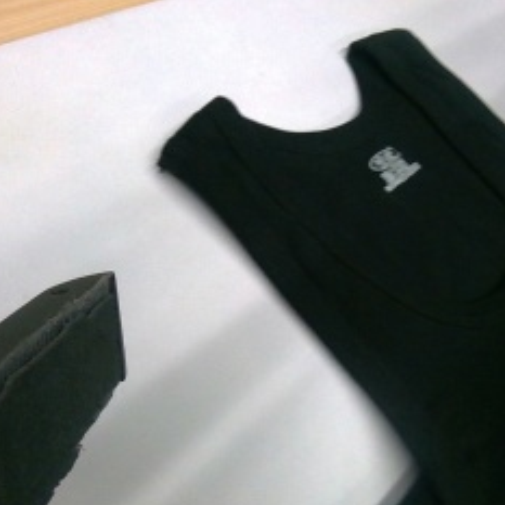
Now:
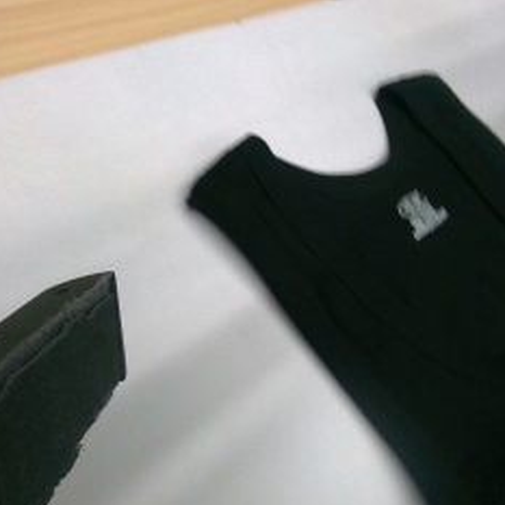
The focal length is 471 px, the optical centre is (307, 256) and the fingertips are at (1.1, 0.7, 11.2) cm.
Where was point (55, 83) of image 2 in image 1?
[25, 56]
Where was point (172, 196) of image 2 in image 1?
[144, 159]
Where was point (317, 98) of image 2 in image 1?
[287, 59]
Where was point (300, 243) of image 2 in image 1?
[271, 199]
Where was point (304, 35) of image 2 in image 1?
out of view
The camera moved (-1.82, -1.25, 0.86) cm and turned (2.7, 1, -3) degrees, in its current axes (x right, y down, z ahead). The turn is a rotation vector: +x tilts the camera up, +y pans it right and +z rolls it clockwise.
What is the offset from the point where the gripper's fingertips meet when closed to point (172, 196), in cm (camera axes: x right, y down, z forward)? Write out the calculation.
Match in image 1: (144, 159)
Lens distortion: small
With the camera's turn undone = (144, 159) rotated by (-2.7, -1, 3) degrees = (141, 173)
Parallax in x = 141 - 172 = -31 px
Pixels from centre = 141 - 307 = -166 px
Depth = (focal length * move right - pixels from centre * move ahead) / parallax = (471 * (-1.82) - (-166) * 0.86) / (-31) = (-857.22 - (-142.76)) / (-31) = -714.46 / (-31) = 23.0 cm
Right of the camera = (x - centre x) * depth / focal length = (172 - 307) * 23.0 / 471 = -6.6 cm
Down from the camera = (y - centre y) * depth / focal length = (196 - 256) * 23.0 / 471 = -2.9 cm
From the fingertips = (right, down, depth) - fingertips = (-6.6, -2.9, 23.0) - (1.1, 0.7, 11.2) = (-7.7, -3.6, 11.8) cm
Between the fingers? no
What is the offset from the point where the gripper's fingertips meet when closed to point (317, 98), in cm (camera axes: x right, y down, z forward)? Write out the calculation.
Match in image 1: (287, 59)
Lens distortion: small
With the camera's turn undone = (287, 59) rotated by (-2.7, -1, 3) degrees = (289, 83)
Parallax in x = 289 - 317 = -28 px
Pixels from centre = 289 - 307 = -18 px
Depth = (focal length * move right - pixels from centre * move ahead) / parallax = (471 * (-1.82) - (-18) * 0.86) / (-28) = (-857.22 - (-15.48)) / (-28) = -841.74 / (-28) = 30.1 cm
Right of the camera = (x - centre x) * depth / focal length = (317 - 307) * 30.1 / 471 = 0.6 cm
Down from the camera = (y - centre y) * depth / focal length = (98 - 256) * 30.1 / 471 = -10.1 cm
From the fingertips = (right, down, depth) - fingertips = (0.6, -10.1, 30.1) - (1.1, 0.7, 11.2) = (-0.5, -10.8, 18.9) cm
Between the fingers? no
